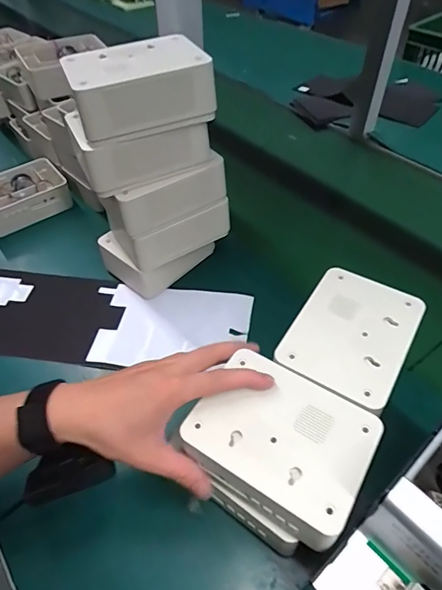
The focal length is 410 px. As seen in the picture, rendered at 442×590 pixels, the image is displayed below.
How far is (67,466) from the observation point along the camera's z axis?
337 mm

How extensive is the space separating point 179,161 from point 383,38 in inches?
20.03

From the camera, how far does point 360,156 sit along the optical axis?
838 millimetres

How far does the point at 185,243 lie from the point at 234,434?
0.273 meters

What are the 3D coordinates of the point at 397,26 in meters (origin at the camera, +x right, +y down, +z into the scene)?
(0.301, -0.457, 0.702)

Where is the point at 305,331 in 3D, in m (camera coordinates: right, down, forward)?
(0.080, 0.034, 0.396)

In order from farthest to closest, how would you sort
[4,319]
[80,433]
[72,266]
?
[72,266] > [4,319] > [80,433]

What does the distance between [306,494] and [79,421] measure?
179mm

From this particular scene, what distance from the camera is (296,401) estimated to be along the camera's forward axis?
0.350 meters

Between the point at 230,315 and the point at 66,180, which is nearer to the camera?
the point at 230,315

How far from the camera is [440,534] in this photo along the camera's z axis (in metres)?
0.252

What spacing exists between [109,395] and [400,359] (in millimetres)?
255

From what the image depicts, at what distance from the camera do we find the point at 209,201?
0.511 meters

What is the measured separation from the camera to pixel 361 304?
41.2cm

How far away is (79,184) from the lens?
685mm

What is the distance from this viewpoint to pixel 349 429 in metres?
0.334

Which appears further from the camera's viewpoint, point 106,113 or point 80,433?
point 106,113

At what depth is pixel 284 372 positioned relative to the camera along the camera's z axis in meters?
0.369

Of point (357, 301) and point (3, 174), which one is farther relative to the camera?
point (3, 174)

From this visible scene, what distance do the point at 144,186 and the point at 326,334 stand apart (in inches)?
9.93

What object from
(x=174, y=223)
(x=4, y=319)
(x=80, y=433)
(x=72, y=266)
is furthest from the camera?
(x=72, y=266)

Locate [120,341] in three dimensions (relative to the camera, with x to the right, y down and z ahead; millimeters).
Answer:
(-131, 60, 535)

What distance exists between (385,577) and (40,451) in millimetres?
272
